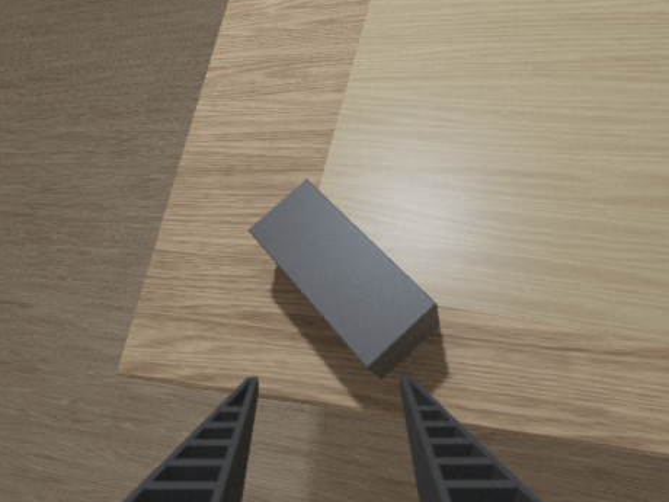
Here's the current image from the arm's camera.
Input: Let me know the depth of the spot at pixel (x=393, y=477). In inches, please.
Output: 36.2 in.
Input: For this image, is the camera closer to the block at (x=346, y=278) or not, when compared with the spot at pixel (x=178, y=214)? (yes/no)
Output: Yes.
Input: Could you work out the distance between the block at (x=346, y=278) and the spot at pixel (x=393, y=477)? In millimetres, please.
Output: 847 mm.
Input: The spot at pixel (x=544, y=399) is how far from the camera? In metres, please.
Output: 0.209 m.
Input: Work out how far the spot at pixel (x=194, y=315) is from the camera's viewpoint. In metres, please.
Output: 0.268 m.
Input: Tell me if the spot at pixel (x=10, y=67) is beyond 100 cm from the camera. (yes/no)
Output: Yes.
